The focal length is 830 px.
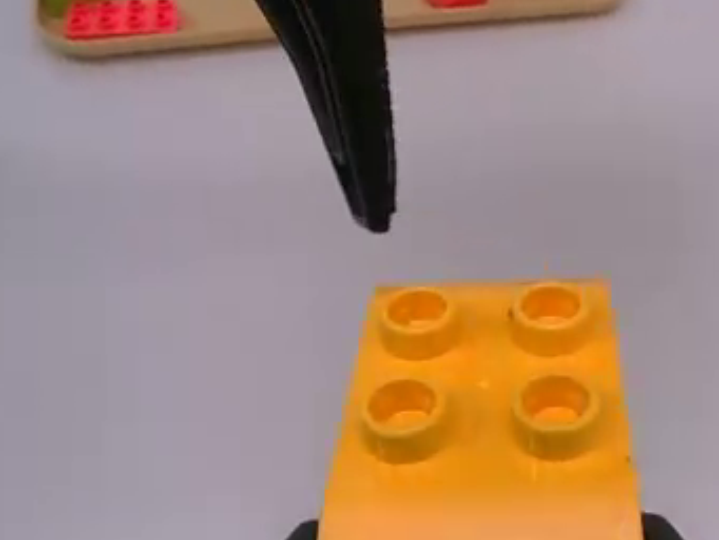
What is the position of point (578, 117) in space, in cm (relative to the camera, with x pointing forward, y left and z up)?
(47.0, -12.8, 8.9)

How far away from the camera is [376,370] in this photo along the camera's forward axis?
0.332ft

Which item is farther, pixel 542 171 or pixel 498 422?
pixel 542 171

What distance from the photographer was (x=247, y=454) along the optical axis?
0.344m

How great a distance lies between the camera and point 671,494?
32.3 cm

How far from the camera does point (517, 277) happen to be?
397mm

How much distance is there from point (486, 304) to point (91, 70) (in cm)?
44.7

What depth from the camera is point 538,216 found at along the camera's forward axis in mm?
422

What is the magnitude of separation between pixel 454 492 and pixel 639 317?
0.321 meters

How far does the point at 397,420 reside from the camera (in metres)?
0.094

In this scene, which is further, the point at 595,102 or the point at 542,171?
the point at 595,102

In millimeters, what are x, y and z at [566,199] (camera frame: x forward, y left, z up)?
(428, -110, 37)

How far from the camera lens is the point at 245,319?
0.387m

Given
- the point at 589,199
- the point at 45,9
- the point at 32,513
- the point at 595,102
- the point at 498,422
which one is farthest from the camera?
the point at 45,9

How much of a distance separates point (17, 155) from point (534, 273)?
0.276 metres

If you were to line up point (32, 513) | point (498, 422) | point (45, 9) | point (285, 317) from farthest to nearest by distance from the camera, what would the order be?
point (45, 9) > point (285, 317) > point (32, 513) > point (498, 422)

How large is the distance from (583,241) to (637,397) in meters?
0.092

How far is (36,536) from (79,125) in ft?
0.763

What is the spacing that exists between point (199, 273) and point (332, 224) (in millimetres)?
68

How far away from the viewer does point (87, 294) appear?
40.0cm

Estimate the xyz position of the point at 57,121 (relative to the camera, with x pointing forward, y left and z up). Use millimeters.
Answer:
(476, 162, 81)

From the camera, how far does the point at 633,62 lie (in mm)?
503
